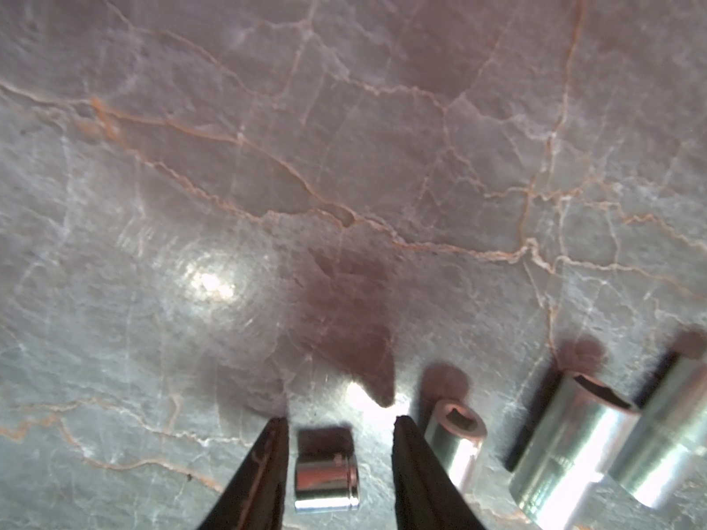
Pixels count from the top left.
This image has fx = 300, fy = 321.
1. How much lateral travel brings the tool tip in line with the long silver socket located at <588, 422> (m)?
right 0.076 meters
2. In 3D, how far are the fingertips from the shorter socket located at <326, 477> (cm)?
~1.6 centimeters
